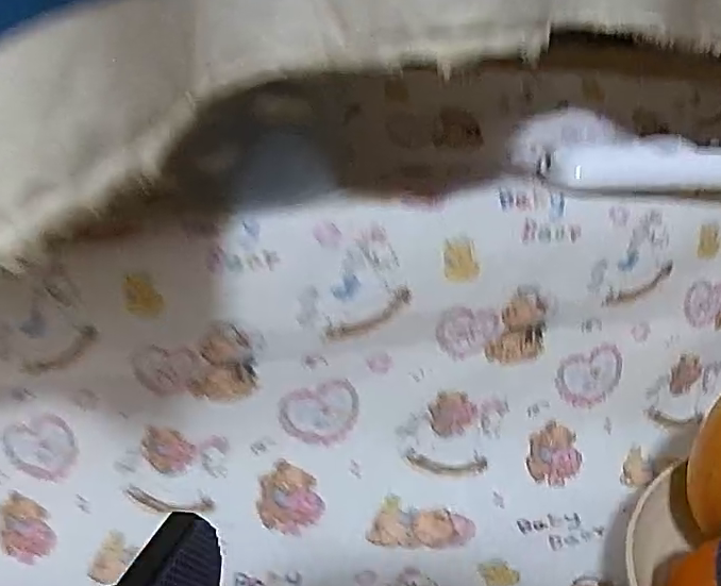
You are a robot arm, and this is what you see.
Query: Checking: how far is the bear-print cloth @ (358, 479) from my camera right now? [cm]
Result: Roughly 29.9 cm from the viewpoint.
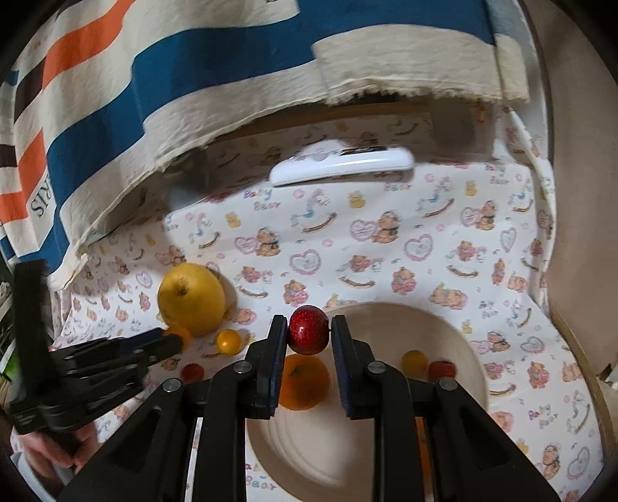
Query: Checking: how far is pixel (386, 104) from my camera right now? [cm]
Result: Roughly 29.8 cm from the viewpoint.
